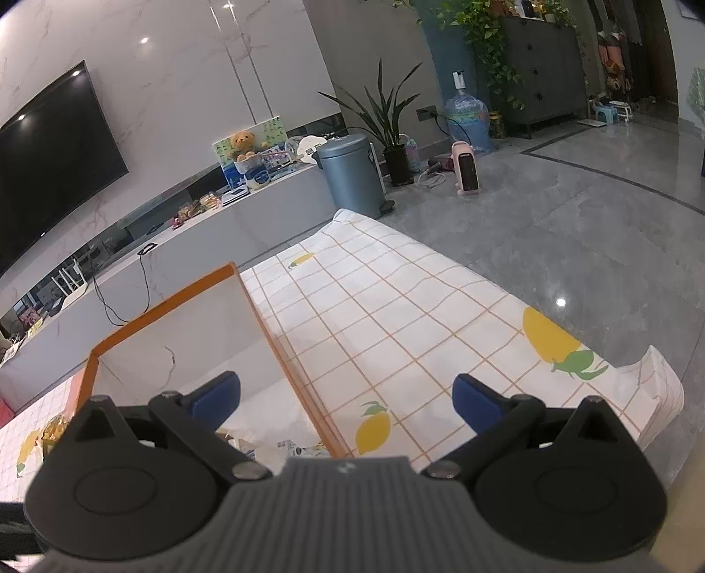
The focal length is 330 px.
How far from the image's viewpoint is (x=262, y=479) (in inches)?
2.14

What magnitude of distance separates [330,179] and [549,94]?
1995 millimetres

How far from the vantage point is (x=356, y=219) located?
60.9 cm

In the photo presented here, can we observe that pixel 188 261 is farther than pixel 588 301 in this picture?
Yes

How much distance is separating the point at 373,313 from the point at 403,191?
1.459m

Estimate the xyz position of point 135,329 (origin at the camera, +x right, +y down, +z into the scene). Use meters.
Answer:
(-0.239, 0.036, 0.320)

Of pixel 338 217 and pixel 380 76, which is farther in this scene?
pixel 380 76

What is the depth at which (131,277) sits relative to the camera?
1339 millimetres

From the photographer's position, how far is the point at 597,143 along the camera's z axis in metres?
1.632

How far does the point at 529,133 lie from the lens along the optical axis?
1961 mm

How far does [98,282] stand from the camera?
130.2cm

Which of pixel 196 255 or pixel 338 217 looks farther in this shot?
pixel 196 255

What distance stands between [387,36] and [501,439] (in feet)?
7.229

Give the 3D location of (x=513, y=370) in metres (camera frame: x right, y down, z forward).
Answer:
(0.149, 0.066, 0.265)

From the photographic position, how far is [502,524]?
4.2 cm

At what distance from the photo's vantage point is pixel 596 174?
1303mm

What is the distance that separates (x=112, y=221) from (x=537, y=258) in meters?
1.954

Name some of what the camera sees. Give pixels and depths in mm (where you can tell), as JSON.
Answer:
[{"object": "blue-grey bin", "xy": [353, 176], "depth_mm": 1397}, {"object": "TV", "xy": [53, 168]}, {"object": "potted plant", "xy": [392, 128], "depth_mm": 1652}, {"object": "lemon-print tablecloth", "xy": [397, 309], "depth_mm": 380}, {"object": "pink heater", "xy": [465, 174], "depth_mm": 1388}, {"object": "water jug", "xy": [469, 124]}]
